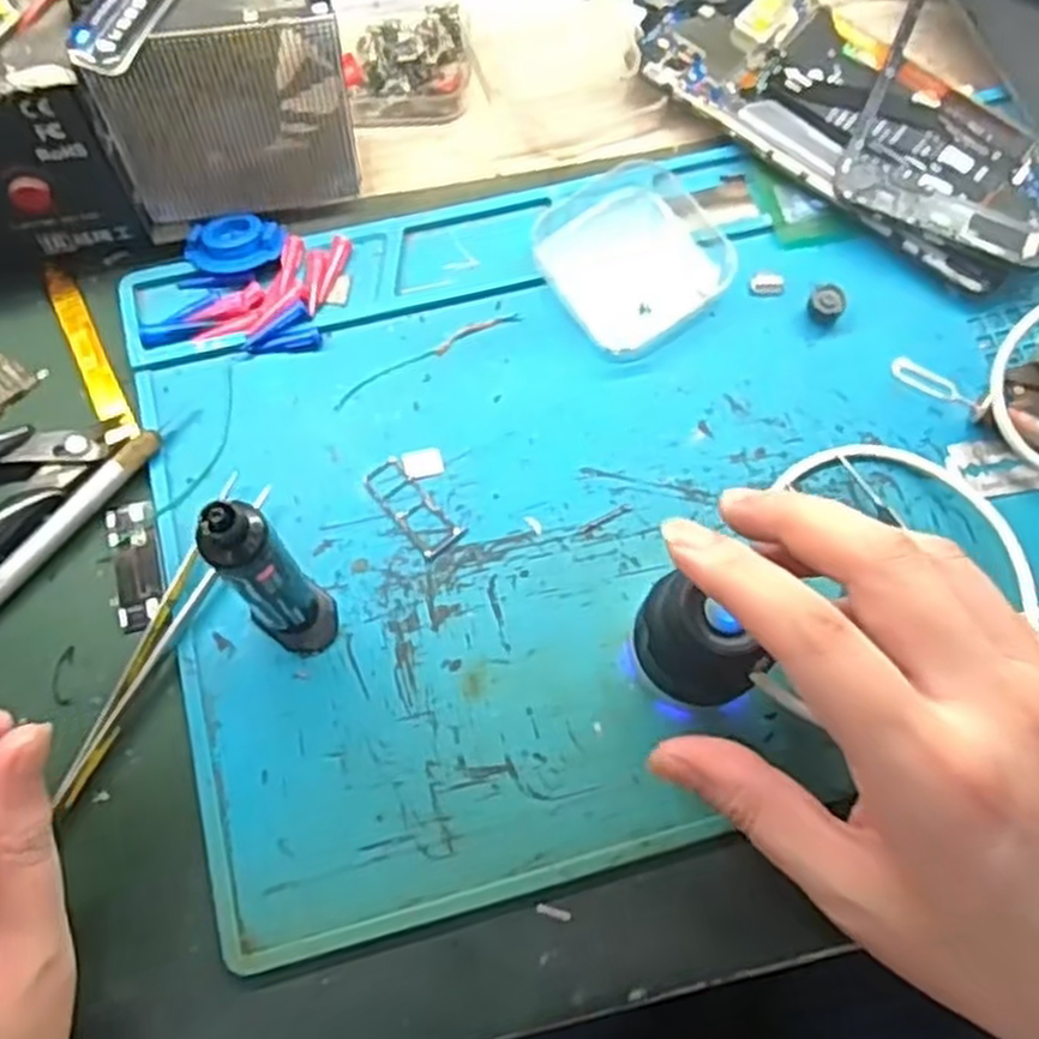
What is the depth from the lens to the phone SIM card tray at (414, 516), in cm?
31.6
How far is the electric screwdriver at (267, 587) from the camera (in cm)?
25.9
